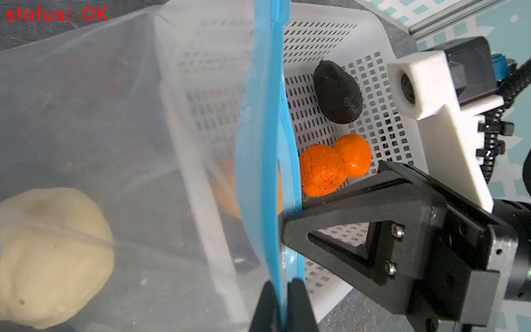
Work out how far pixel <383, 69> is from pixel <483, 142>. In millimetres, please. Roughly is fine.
294 millimeters

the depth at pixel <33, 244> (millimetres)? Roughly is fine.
215 millimeters

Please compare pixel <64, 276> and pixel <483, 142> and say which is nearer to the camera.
pixel <483, 142>

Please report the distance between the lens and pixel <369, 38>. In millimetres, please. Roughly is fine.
437 millimeters

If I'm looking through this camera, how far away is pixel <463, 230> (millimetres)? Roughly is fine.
166 millimeters

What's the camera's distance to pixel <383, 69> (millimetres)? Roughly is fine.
445 millimeters

